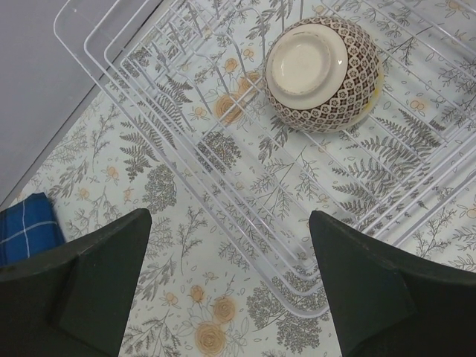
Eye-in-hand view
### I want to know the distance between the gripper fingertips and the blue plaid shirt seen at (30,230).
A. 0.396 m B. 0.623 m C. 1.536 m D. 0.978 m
A.

